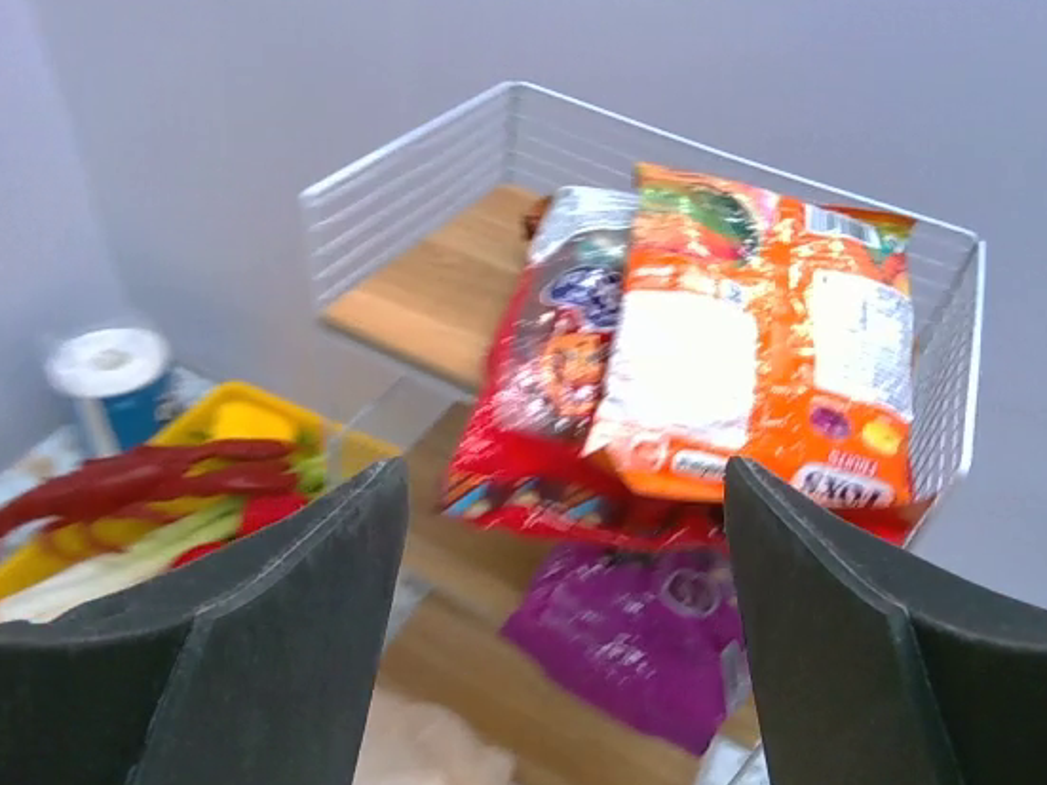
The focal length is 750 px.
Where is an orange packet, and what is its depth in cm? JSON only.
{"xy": [762, 346], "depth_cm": 29.8}
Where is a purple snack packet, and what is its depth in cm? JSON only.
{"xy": [635, 631], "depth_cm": 39.1}
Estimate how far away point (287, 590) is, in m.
0.088
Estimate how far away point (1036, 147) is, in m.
0.458
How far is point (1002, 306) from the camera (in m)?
0.527
